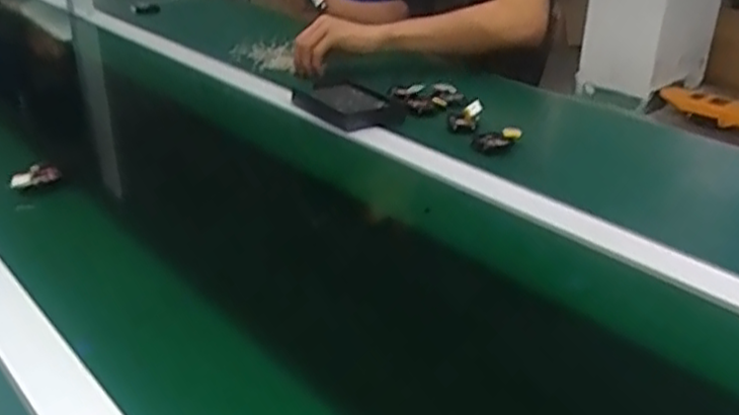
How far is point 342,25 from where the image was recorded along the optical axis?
3.373 ft

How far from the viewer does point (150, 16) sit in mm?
1403

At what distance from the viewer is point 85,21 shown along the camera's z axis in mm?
1267

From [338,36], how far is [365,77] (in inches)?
3.66

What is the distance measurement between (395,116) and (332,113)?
0.250 feet

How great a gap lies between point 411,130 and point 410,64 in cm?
26.9

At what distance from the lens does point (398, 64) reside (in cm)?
110.0

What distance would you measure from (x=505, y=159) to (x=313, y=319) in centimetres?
27.9

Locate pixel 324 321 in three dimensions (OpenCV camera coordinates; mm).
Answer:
(-46, 117, 752)

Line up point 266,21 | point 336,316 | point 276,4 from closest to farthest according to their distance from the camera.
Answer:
point 336,316
point 266,21
point 276,4

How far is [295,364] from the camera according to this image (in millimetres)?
772

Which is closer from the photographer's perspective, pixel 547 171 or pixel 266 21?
pixel 547 171

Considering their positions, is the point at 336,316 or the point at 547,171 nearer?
the point at 336,316

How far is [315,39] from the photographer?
101.1 cm

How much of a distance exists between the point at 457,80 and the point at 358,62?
0.632 feet

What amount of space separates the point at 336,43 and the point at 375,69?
9.1cm

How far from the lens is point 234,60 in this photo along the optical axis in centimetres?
111.9

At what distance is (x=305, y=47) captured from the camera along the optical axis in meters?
1.01

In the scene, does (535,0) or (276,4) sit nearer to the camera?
(535,0)

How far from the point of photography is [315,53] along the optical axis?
1017 millimetres

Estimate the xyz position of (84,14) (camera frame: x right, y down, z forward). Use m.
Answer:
(-0.507, -0.343, 1.300)

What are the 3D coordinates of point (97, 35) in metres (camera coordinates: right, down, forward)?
(-0.484, -0.305, 1.299)

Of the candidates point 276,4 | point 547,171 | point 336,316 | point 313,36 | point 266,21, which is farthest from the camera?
point 276,4
